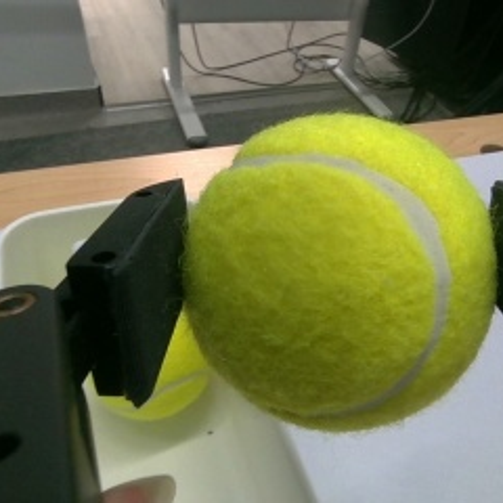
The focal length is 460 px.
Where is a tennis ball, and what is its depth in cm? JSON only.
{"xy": [340, 258], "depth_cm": 8.3}
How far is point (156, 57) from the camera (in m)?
2.056
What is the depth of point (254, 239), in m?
0.087
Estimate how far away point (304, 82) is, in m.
2.114
